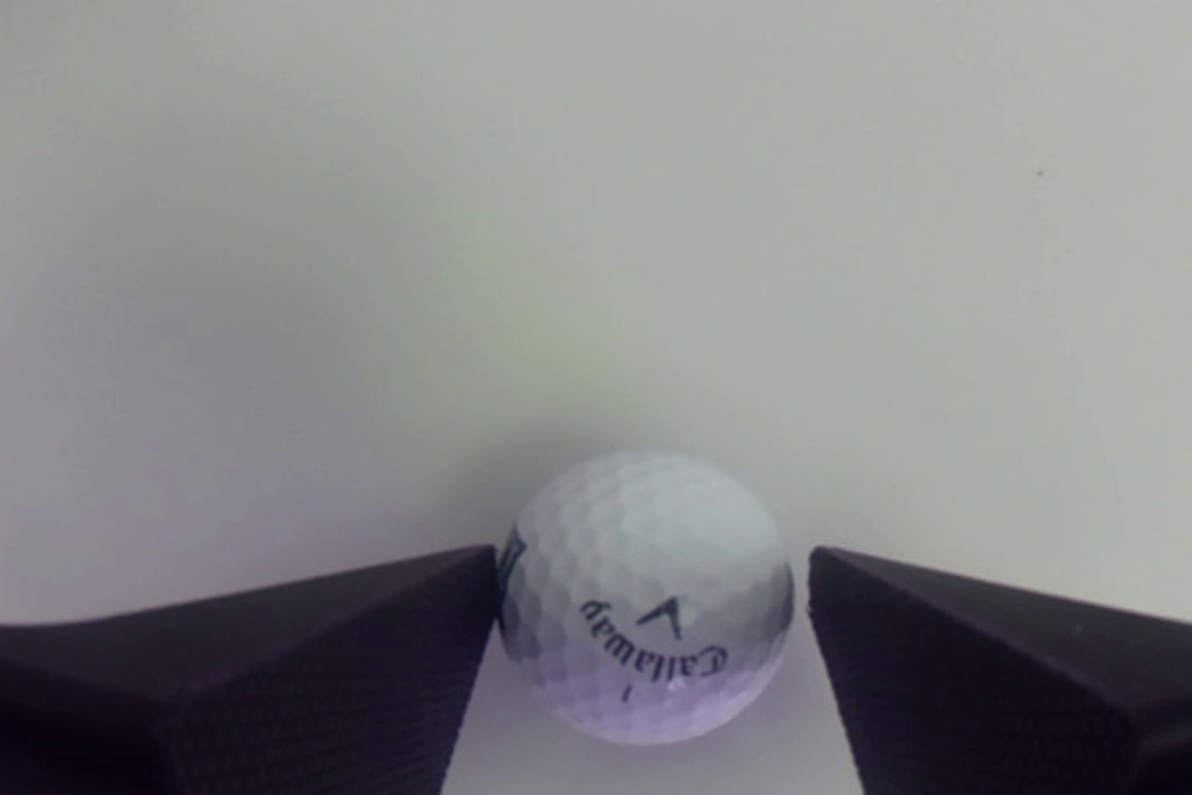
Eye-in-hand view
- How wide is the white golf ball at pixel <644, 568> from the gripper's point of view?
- 4.6cm
